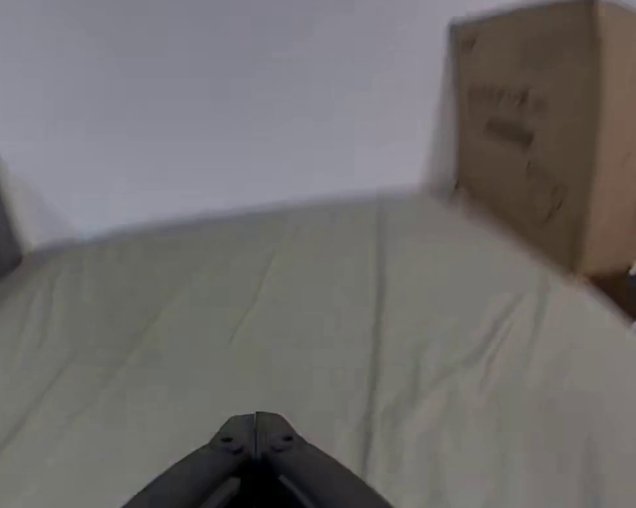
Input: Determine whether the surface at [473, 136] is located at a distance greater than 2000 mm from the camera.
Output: No
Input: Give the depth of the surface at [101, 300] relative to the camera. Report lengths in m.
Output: 0.726 m
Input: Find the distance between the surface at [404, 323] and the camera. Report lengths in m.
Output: 0.580 m
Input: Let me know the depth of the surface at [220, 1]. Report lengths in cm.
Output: 84.5 cm
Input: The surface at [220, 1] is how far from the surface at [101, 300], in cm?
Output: 85.3 cm
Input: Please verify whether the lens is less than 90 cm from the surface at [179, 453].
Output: Yes
